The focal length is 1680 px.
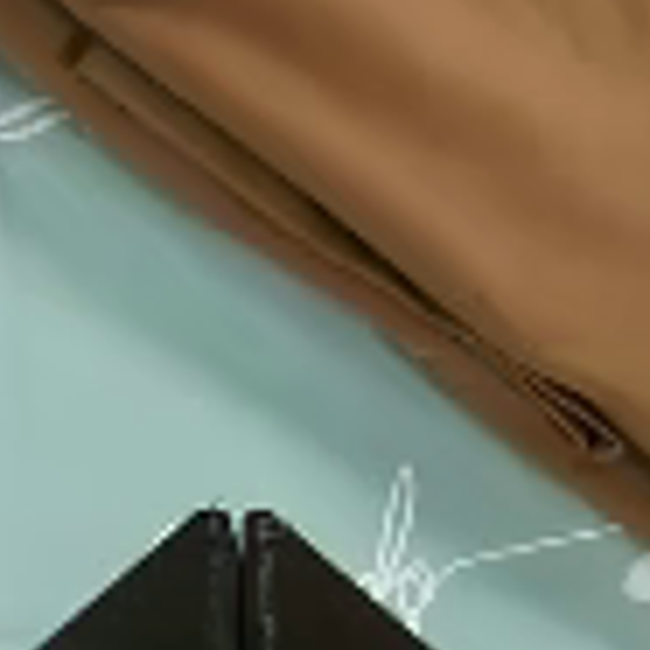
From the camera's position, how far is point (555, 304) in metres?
0.414

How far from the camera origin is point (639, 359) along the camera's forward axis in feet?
1.403

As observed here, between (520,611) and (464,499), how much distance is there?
3.4 centimetres

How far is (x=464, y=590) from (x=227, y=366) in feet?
0.290

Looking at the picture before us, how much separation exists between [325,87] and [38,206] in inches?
2.76

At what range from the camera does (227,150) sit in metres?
0.375

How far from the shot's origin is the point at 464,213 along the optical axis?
399 mm

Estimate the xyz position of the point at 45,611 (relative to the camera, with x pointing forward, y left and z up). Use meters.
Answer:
(0.354, 0.059, -0.061)

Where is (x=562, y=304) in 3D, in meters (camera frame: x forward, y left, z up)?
(0.416, -0.058, 0.005)

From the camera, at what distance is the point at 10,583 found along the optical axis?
1.148 feet

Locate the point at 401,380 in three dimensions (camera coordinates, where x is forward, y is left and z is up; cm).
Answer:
(41.0, -1.9, -1.4)

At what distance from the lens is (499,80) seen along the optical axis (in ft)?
1.360

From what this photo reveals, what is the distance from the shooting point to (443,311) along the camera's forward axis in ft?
1.338

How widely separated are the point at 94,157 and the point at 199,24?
0.037 meters

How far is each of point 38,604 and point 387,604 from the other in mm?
93

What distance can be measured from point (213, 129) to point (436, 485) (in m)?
0.107

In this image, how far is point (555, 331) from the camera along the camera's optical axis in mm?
411

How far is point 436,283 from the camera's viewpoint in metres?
0.395
